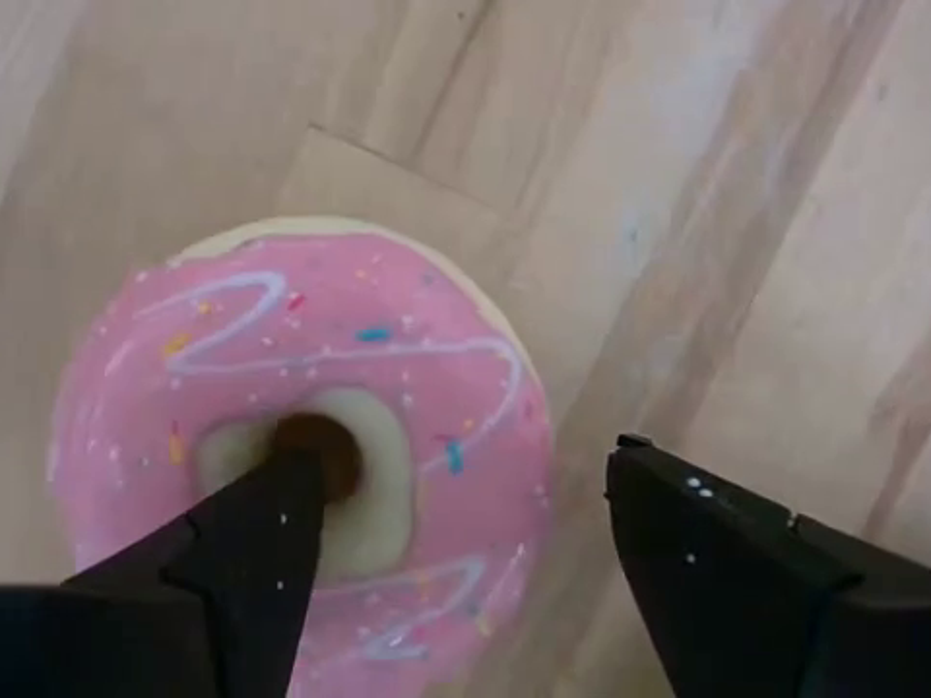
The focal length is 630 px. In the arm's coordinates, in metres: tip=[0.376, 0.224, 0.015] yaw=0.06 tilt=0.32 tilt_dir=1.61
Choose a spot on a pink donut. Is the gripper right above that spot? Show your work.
Pink donut: pixel (363, 349)
Where the gripper would land: (464, 458)
Offset right in the image: about -0.017 m
Offset up in the image: about 0.020 m
Image right, in the arm's axes = (cos(yaw), sin(yaw)) = (cos(0.06), sin(0.06)) = (0.998, 0.060)
Image up, in the arm's axes = (-sin(yaw), cos(yaw)) = (-0.060, 0.998)
Move = offset right * image right + offset up * image up = -0.017 * (0.998, 0.060) + 0.020 * (-0.060, 0.998) = (-0.018, 0.019) m
Target = tip + move = (0.376, 0.224) + (-0.018, 0.019) = (0.358, 0.243) m
Distance to move = sqrt((-0.018)^2 + 0.019^2) = 0.026 m
Lined up (within 0.02 m)? 0.026 >= 0.02, so no
